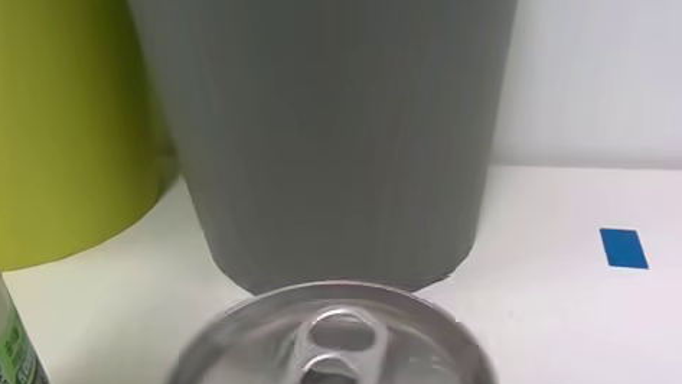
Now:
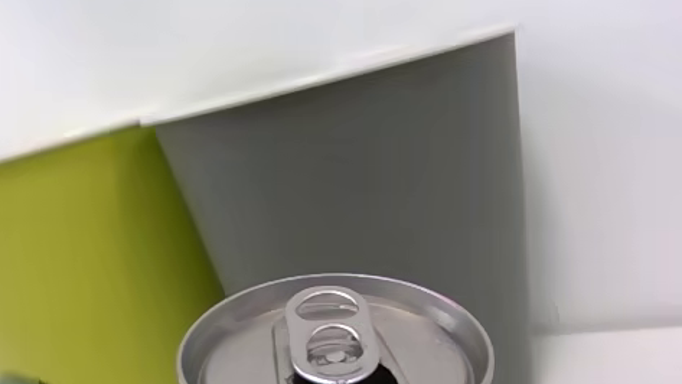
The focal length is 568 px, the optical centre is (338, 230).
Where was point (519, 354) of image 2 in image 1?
[485, 153]
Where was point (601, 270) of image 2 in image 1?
[569, 98]
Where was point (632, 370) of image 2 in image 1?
[581, 203]
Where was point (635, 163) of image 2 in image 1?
out of view
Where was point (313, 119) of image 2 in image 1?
out of view
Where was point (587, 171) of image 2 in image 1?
out of view
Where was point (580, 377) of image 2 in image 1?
[527, 205]
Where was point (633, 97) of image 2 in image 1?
out of view
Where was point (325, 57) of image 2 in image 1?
out of view
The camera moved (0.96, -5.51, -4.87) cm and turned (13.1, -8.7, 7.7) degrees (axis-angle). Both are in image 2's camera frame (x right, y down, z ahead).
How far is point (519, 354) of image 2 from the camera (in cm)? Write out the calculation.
In image 1: (485, 153)
Lens distortion: small
With the camera's turn undone = (485, 153) rotated by (-13.1, 8.7, -7.7) degrees = (576, 257)
Parallax in y = 257 - 354 = -97 px
Pixels from centre = 257 - 230 = 27 px
Depth = (focal length * move down - pixels from centre * move ahead) / parallax = (568 * (-5.51) - 27 * (-4.87)) / (-97) = (-3129.68 - (-131.49)) / (-97) = -2998.19 / (-97) = 30.9 cm
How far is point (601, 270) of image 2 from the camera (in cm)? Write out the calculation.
In image 1: (569, 98)
Lens distortion: small
With the camera's turn undone = (569, 98) rotated by (-13.1, 8.7, -7.7) degrees = (654, 189)
Parallax in y = 189 - 270 = -81 px
Pixels from centre = 189 - 230 = -41 px
Depth = (focal length * move down - pixels from centre * move ahead) / parallax = (568 * (-5.51) - (-41) * (-4.87)) / (-81) = (-3129.68 - 199.67) / (-81) = -3329.35 / (-81) = 41.1 cm
